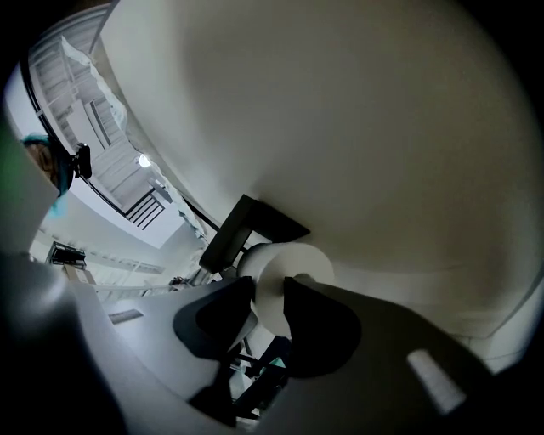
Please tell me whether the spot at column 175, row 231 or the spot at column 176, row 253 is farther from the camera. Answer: The more distant is the spot at column 176, row 253.
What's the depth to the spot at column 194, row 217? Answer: I'd say 78.1 centimeters.
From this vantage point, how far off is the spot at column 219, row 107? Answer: About 7.0 centimeters.
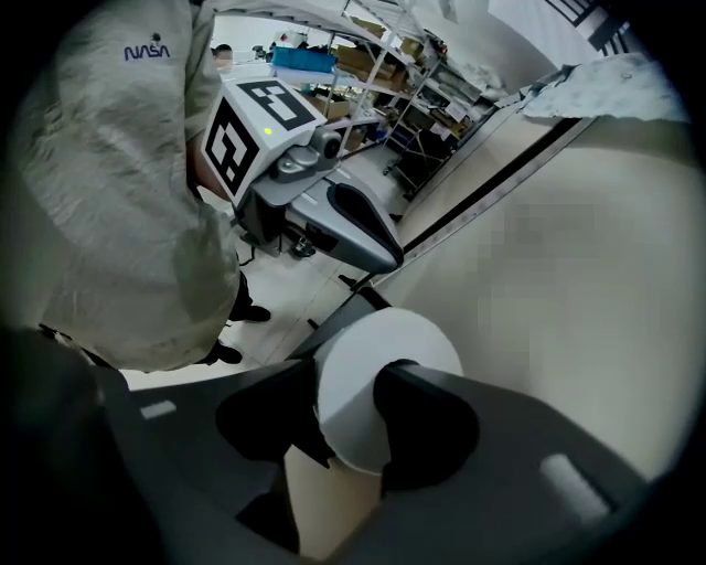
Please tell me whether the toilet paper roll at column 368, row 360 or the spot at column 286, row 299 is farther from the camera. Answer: The more distant is the spot at column 286, row 299.
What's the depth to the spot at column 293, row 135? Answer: I'd say 8.6 centimeters.
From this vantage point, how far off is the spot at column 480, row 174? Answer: About 47.0 centimeters.
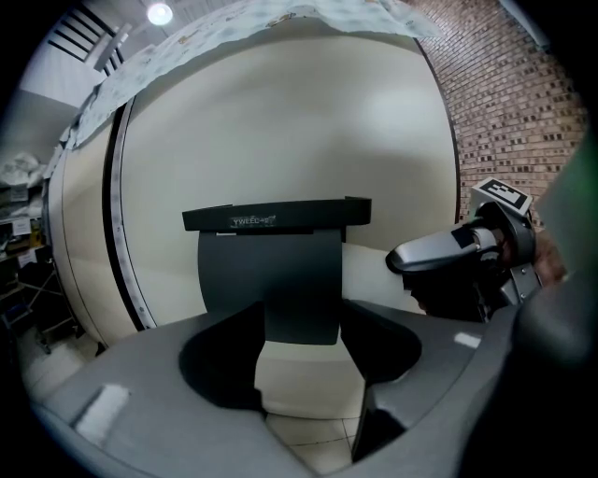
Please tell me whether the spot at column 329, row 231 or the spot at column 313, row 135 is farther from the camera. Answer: The more distant is the spot at column 313, row 135.
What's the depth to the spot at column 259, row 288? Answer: I'd say 11.8 centimeters.
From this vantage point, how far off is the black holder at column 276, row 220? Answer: About 10.2 centimeters.
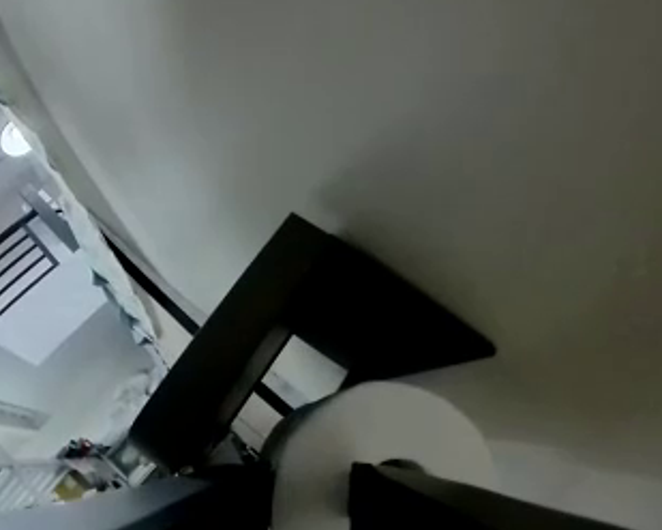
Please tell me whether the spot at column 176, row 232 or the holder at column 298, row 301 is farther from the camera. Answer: The more distant is the spot at column 176, row 232.
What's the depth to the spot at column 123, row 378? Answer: I'd say 286.5 centimeters.
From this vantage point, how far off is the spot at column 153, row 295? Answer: About 75.2 centimeters.
